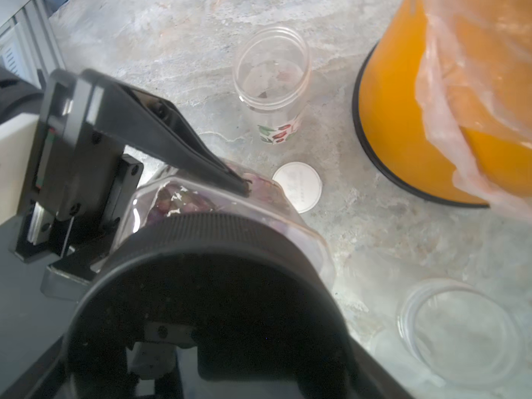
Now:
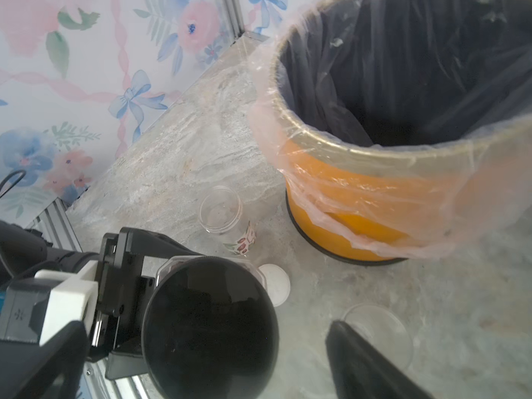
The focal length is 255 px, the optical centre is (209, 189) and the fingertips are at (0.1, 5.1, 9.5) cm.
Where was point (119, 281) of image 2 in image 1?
[71, 169]
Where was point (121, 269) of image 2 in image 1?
[77, 150]
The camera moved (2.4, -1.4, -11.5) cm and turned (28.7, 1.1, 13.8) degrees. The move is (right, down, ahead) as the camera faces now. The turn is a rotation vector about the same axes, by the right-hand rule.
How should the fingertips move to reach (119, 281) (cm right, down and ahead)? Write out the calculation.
In image 1: (71, 169)
Lens distortion: small, but non-square pixels can throw off triangulation
Depth ~ 22.7 cm
Right of the camera ~ -8.1 cm
Down from the camera ~ 7.7 cm
Offset = (right, down, depth) - fingertips = (-8.1, 7.7, 22.7) - (0.1, 5.1, 9.5) = (-8.2, 2.6, 13.2) cm
Between the fingers? no
